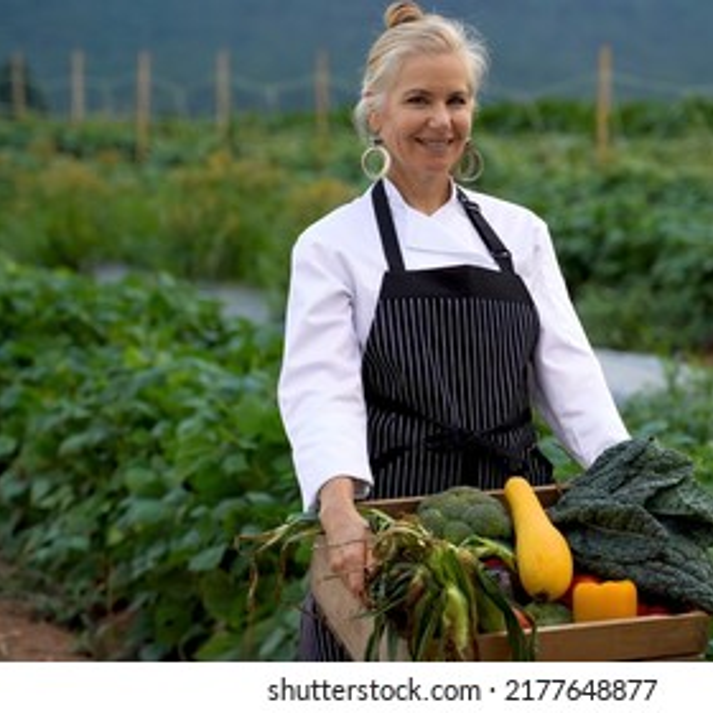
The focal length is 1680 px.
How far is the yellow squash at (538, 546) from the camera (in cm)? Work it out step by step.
Opposite edges: (526, 480), (547, 600)
Actual size ≈ 14.1 cm
Size in pixels = √((547 − 526)² + (600 − 480)²) = 122 px
Distance from the camera = focal length × actual size / size in pixels = 1680 × 14.1 / 122 = 194.2 cm
